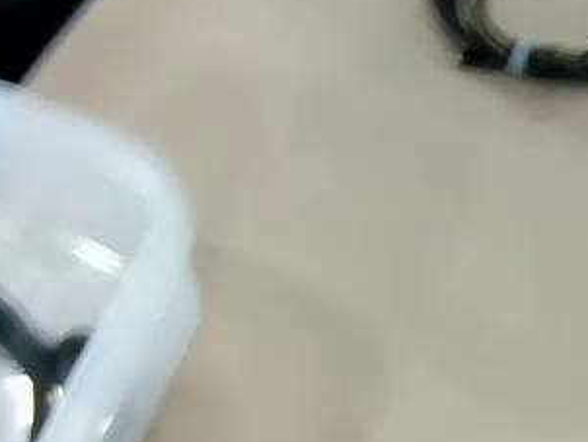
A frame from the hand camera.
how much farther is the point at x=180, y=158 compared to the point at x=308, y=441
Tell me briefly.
Around 3.6 in, I think.
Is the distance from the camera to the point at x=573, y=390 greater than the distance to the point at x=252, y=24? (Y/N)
N
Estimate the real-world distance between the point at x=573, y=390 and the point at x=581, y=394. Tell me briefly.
I'd say 0.2 in.
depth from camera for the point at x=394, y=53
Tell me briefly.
About 18.0 in from the camera.
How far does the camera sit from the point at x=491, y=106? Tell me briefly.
The point at x=491, y=106 sits about 16.8 in away.
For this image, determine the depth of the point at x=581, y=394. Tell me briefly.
Depth: 13.3 in.
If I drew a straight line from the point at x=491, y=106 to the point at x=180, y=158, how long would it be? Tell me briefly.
The distance is about 7.8 in.
